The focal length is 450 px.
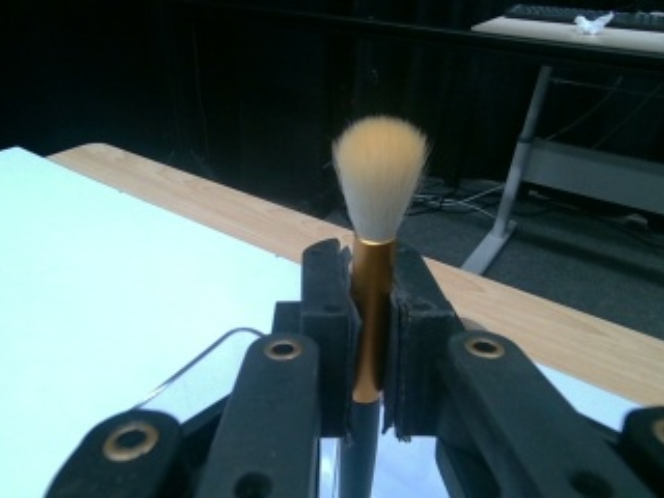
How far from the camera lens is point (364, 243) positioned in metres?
0.085

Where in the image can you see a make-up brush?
(380, 177)

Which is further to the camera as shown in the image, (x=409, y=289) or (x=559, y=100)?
(x=559, y=100)

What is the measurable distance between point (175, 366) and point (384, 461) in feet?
0.439

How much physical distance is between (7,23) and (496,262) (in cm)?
158.5

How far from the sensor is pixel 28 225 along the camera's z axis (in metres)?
0.391

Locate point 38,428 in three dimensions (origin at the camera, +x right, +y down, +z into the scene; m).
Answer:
(-0.154, 0.094, 0.230)

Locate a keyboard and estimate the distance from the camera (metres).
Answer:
(644, 21), 1.083 metres

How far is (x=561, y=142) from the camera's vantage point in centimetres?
162.2

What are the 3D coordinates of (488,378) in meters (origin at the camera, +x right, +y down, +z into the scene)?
(0.022, 0.018, 0.063)

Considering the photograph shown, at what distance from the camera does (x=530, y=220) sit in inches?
73.09

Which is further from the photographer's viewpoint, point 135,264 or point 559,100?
point 559,100

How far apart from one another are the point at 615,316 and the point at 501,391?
1.591m

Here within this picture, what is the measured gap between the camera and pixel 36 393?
248 mm

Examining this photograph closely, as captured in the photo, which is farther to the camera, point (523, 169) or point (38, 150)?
point (523, 169)

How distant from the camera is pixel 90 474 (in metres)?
0.048

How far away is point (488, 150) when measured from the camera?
6.426ft

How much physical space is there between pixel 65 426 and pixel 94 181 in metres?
0.309

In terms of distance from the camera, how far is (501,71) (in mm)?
1786
